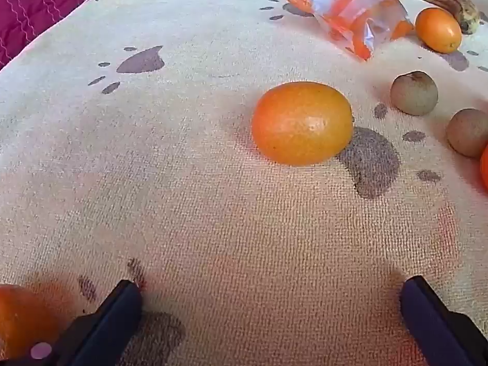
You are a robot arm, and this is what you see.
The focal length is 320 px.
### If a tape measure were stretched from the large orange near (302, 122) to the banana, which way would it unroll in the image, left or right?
Right

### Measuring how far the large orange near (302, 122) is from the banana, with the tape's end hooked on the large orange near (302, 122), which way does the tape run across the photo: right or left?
Right

